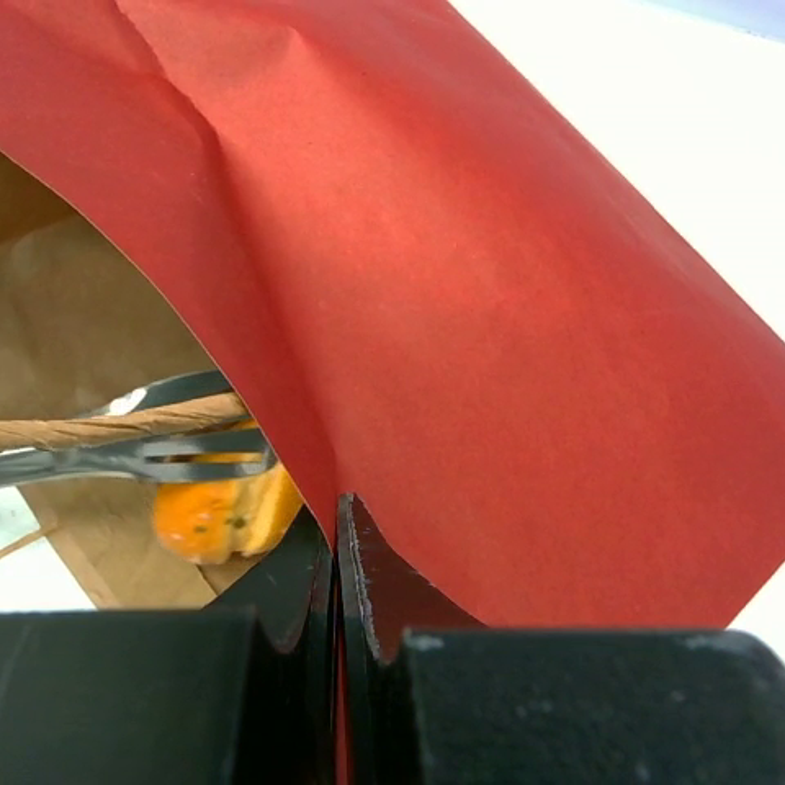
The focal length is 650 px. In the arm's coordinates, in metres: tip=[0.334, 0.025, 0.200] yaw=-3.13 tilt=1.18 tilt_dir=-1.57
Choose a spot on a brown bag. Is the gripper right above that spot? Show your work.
Brown bag: pixel (35, 318)
Where the gripper would land: (328, 548)
Offset right in the image: about -0.145 m
Offset up in the image: about 0.106 m
Image right, in the arm's axes = (cos(yaw), sin(yaw)) = (cos(-3.13), sin(-3.13)) = (-1.000, -0.012)
Image up, in the arm's axes = (-sin(yaw), cos(yaw)) = (0.012, -1.000)
Move = offset right * image right + offset up * image up = -0.145 * (-1.000, -0.012) + 0.106 * (0.012, -1.000) = (0.146, -0.104) m
Goal = tip + move = (0.334, 0.025) + (0.146, -0.104) = (0.480, -0.079) m
Length of the move = sqrt(0.146^2 + (-0.104)^2) = 0.179 m
Lined up (within 0.02 m)? 0.179 >= 0.02, so no
